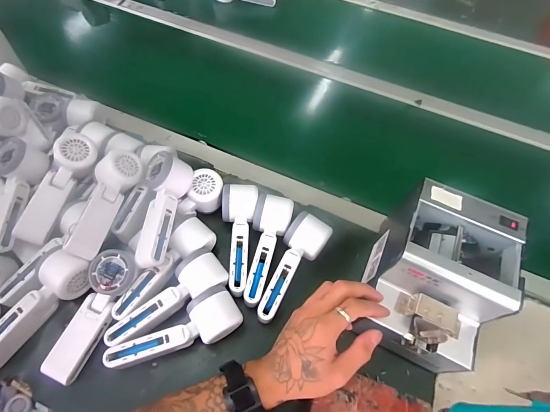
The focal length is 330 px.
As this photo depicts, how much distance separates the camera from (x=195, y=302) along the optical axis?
410 millimetres

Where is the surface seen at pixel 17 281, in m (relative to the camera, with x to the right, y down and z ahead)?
(-0.330, 0.096, 0.394)

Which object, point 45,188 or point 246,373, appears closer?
point 246,373

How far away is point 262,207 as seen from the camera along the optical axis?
478mm

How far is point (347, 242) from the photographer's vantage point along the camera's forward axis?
51.1 centimetres

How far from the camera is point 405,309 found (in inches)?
15.55

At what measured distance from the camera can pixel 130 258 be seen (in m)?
0.411

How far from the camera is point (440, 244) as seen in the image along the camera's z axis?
403 mm

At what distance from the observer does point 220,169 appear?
1.850ft

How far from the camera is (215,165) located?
563 millimetres

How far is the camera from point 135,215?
45.6 centimetres

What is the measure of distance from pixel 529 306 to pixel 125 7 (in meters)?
1.012

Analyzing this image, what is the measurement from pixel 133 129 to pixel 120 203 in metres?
0.192

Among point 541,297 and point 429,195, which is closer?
point 429,195

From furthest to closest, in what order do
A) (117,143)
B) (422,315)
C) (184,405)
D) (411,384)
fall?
(117,143) > (411,384) > (422,315) > (184,405)

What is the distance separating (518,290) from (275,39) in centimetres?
92.6

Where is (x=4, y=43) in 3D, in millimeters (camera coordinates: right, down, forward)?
(-497, -301, 565)

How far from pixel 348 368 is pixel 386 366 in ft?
0.388

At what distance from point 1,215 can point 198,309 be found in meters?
0.295

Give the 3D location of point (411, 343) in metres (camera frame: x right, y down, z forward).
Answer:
(0.156, 0.158, 0.391)

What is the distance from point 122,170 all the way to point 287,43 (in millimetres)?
783

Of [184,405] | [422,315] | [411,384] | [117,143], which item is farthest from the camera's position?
[117,143]

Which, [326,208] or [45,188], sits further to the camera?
[326,208]
